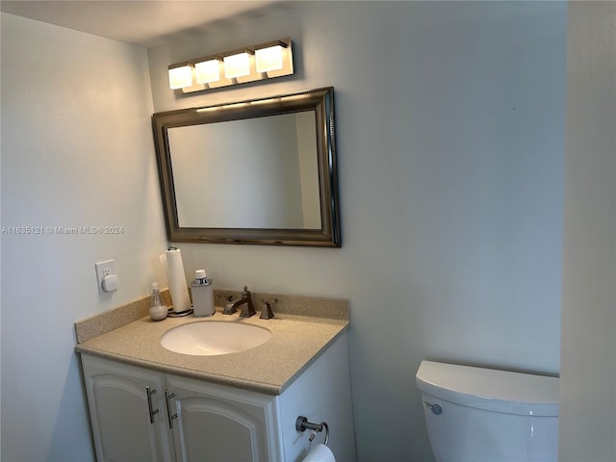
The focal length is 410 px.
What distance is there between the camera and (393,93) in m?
1.47

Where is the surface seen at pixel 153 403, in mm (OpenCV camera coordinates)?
(-548, 613, 1459)

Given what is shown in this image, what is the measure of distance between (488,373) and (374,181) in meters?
0.78

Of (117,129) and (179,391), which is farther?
(117,129)

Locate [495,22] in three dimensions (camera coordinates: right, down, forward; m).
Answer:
(0.59, -0.66, 1.31)

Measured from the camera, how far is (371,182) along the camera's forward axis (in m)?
1.56

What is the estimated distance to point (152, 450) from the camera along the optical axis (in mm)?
1510

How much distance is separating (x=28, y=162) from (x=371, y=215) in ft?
4.11

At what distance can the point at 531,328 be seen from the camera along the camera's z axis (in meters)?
1.40

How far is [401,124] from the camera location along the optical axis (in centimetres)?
147

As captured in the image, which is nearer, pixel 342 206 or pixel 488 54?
pixel 488 54

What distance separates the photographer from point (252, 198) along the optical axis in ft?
5.91

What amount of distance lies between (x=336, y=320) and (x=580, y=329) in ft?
3.66

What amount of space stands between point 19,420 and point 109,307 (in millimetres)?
488

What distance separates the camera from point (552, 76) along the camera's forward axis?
1.26 metres

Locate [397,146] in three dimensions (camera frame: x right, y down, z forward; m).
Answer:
(0.33, -0.31, 1.49)

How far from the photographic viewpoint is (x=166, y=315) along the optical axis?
6.05 feet

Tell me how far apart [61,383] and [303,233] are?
1.10m

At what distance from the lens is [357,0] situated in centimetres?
148

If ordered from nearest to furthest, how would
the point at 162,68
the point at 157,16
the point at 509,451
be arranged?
the point at 509,451
the point at 157,16
the point at 162,68

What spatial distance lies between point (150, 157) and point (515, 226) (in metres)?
1.58

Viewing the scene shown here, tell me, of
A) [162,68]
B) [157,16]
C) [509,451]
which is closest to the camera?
[509,451]

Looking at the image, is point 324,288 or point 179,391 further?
point 324,288
